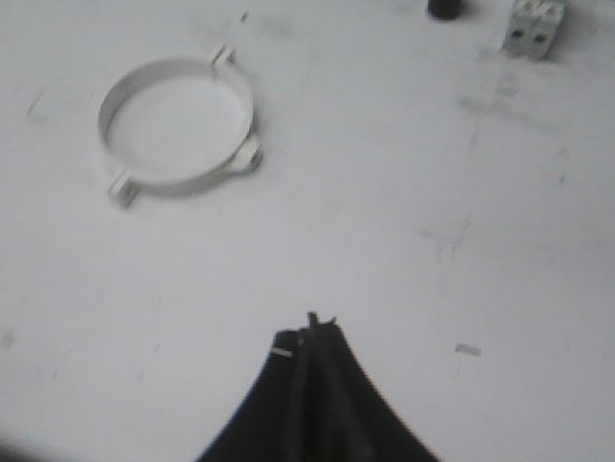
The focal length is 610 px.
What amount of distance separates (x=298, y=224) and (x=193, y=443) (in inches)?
6.27

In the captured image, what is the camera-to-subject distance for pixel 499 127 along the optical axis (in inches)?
18.75

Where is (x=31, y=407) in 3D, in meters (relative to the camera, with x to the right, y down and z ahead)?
(-0.165, 0.105, 0.372)

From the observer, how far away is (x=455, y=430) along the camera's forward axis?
1.193ft

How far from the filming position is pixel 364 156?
0.465 meters

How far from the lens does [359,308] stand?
1.320 ft

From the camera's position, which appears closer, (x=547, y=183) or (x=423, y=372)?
(x=423, y=372)

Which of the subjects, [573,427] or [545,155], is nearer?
[573,427]

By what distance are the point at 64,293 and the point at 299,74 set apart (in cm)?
25.3

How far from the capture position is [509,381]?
37.8cm

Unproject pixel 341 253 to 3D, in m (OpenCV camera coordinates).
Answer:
(0.024, 0.015, 0.423)

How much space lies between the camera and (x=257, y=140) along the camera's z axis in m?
0.459

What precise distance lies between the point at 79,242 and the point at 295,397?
377mm

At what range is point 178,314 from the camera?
40.1 cm

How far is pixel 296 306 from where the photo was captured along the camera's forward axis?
40.3 cm

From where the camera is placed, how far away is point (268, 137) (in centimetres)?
47.6

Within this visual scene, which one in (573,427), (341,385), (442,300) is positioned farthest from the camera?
(442,300)

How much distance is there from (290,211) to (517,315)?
16.7 centimetres

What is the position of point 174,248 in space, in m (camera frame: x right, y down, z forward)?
(-0.092, 0.012, 0.426)

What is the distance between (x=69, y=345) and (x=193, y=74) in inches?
9.50

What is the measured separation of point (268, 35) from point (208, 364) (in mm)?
296

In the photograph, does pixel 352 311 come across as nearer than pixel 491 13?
Yes

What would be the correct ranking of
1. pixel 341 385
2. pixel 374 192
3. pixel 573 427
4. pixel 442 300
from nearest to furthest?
pixel 341 385 → pixel 573 427 → pixel 442 300 → pixel 374 192
